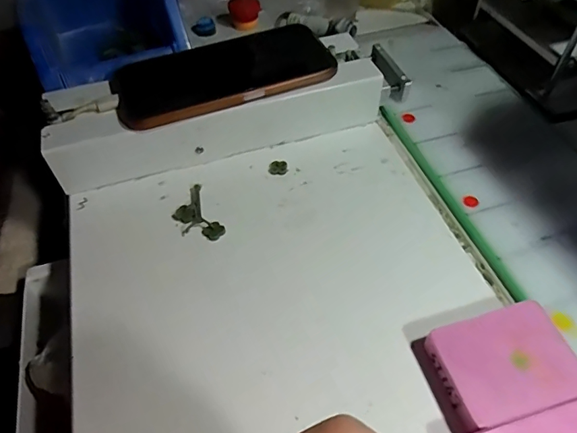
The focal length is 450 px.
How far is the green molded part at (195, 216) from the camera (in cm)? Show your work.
Edges: (190, 188), (218, 239)
Physical size ≈ 4.1 cm
Size in pixels = √((218 - 190)² + (239 - 188)²) = 58 px
Depth = focal length × physical size / size in pixels = 450 × 4.1 / 58 = 31.8 cm
